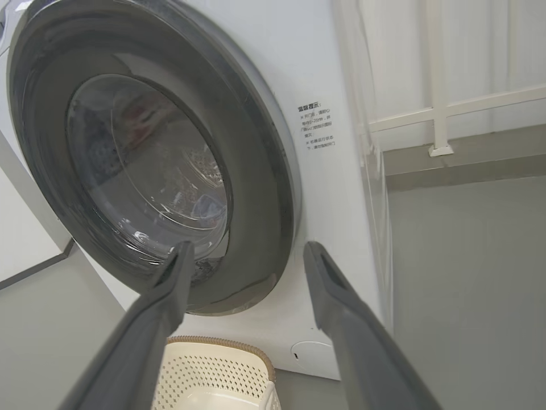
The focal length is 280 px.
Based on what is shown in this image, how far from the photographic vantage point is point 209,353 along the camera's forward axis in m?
0.510

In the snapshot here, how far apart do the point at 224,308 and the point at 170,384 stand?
25.6 cm

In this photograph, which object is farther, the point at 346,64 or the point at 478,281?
the point at 478,281

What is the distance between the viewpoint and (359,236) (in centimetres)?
32.7

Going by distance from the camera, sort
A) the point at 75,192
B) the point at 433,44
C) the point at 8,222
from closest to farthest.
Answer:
1. the point at 75,192
2. the point at 433,44
3. the point at 8,222

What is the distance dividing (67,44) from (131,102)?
0.096 metres

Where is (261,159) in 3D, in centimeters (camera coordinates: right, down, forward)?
(-1.1, -4.5, 27.3)

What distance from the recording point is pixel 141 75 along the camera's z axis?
0.283m

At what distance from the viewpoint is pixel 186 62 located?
0.815ft

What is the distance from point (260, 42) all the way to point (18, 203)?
5.132ft

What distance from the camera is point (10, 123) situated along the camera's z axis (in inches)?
15.60

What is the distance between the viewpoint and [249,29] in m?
0.250

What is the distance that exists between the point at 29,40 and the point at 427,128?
3.472ft

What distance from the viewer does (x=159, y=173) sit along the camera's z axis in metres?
0.442

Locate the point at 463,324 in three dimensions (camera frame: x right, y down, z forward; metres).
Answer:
(0.348, 0.220, 0.547)

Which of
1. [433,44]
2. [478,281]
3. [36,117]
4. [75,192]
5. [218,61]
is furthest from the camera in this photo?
[433,44]

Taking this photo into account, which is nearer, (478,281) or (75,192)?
(75,192)

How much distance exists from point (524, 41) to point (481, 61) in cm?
10.5

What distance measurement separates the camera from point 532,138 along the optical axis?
92.4cm

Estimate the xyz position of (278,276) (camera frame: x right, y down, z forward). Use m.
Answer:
(0.006, 0.088, 0.347)

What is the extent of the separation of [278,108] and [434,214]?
2.445 feet

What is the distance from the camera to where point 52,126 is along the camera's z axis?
1.229 ft

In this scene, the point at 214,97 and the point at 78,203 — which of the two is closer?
the point at 214,97
